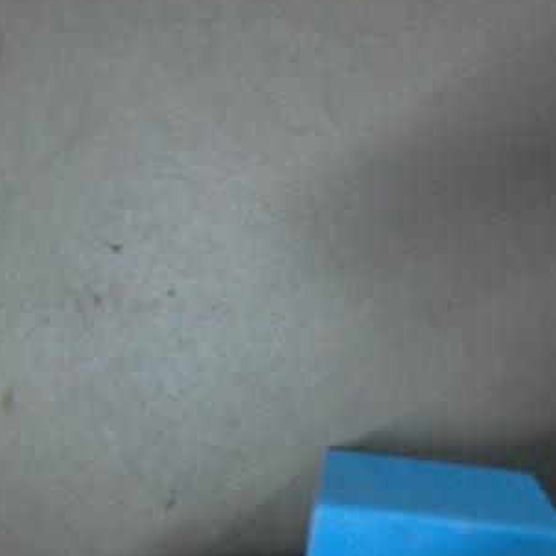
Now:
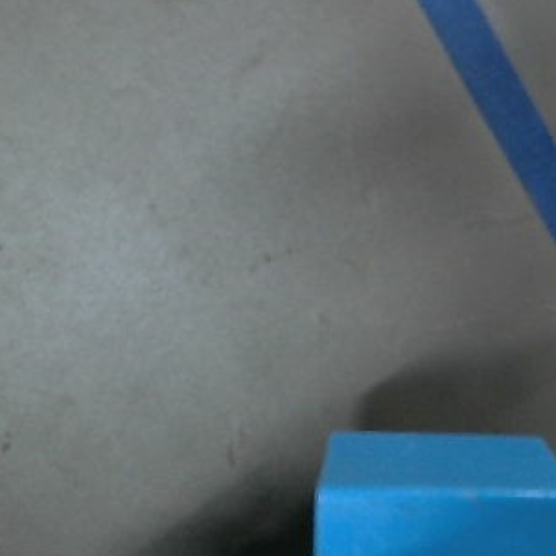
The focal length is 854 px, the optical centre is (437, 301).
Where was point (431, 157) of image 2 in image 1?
out of view
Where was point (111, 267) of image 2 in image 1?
[284, 315]
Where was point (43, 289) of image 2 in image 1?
[214, 338]
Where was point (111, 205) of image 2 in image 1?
[286, 249]
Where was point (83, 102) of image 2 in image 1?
[262, 140]
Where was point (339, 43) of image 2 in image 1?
[529, 75]
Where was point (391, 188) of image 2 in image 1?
out of view
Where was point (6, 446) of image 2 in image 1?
[170, 503]
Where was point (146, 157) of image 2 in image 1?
[324, 198]
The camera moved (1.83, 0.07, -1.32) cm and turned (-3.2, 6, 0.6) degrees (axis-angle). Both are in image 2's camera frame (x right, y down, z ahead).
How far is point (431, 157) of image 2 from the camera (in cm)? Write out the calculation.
In image 1: out of view, so can't triangulate
Estimated depth ≈ 16.5 cm
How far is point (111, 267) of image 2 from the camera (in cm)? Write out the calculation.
In image 1: (284, 315)
Lens distortion: small
Without the rotation = (284, 315) rotated by (3.2, -6, -0.6) degrees = (189, 269)
Parallax in x = 189 - 111 = 78 px
Pixels from centre = 189 - 437 = -248 px
Depth = (focal length · move right - pixels from centre · move ahead) / parallax = (854 · 1.83 - (-248) · (-1.32)) / 78 = (1562.82 - 327.36) / 78 = 1235.46 / 78 = 15.8 cm
